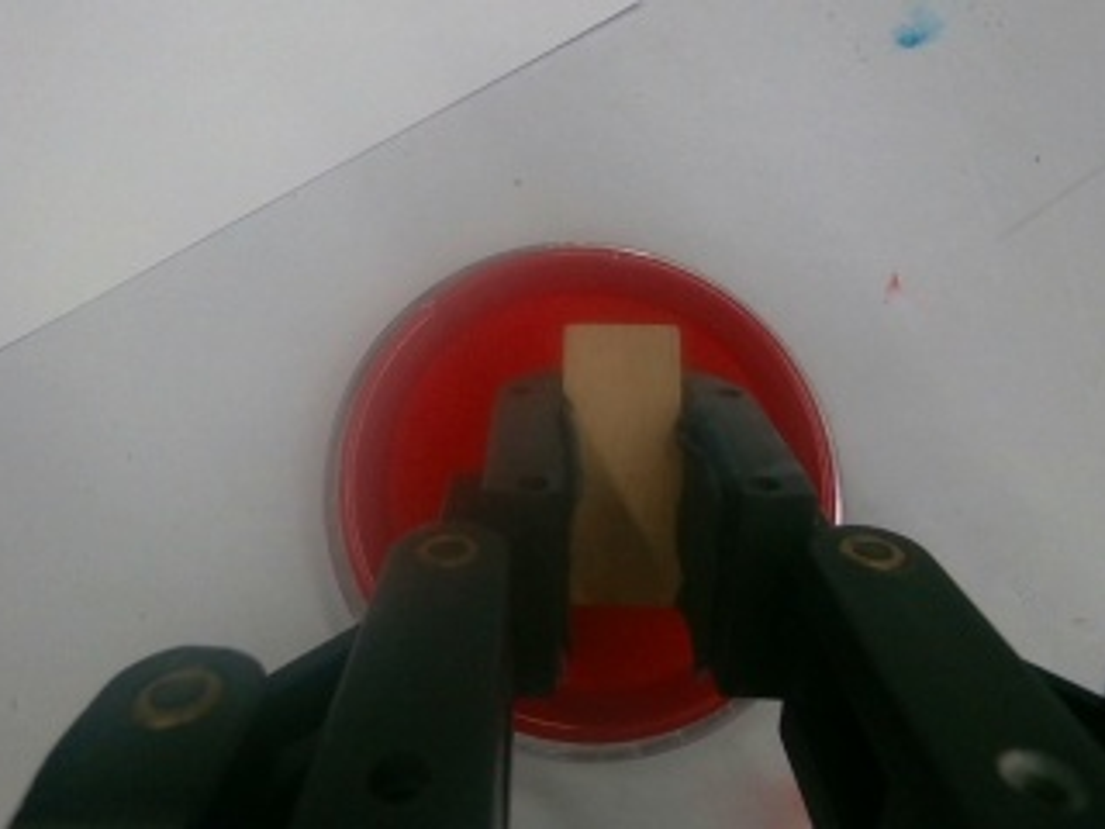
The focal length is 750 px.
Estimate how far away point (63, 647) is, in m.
0.11
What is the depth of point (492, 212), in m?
0.14
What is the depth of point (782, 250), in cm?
14.2
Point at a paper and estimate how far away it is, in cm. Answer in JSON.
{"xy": [60, 132], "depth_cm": 13.4}
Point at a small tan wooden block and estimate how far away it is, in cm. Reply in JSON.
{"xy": [623, 357], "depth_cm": 9.2}
